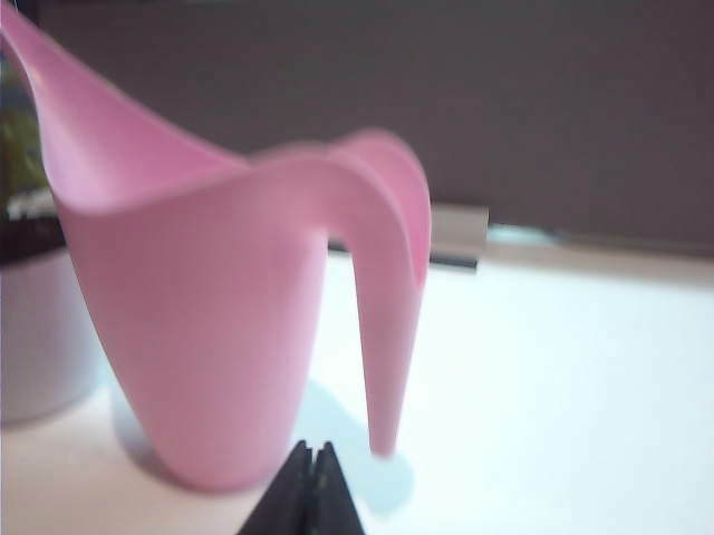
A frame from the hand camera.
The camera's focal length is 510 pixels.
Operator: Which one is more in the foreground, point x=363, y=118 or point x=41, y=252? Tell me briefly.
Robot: Between point x=363, y=118 and point x=41, y=252, the lens is nearest to point x=41, y=252.
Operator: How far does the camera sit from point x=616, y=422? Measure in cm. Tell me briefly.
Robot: The distance between the lens and point x=616, y=422 is 36 cm.
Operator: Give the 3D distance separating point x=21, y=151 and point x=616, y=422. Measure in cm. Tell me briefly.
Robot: Point x=21, y=151 and point x=616, y=422 are 44 cm apart.
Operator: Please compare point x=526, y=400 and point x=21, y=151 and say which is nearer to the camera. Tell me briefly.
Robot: Comparing point x=526, y=400 with point x=21, y=151, the nearer to the camera is point x=21, y=151.
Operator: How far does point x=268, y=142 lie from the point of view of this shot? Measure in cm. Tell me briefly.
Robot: In this image, the depth of point x=268, y=142 is roughly 80 cm.
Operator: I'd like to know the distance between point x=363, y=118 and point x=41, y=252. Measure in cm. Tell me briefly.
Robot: Point x=363, y=118 and point x=41, y=252 sit about 50 cm from each other.
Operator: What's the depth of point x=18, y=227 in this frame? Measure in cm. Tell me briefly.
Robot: Looking through the camera, point x=18, y=227 is about 34 cm away.
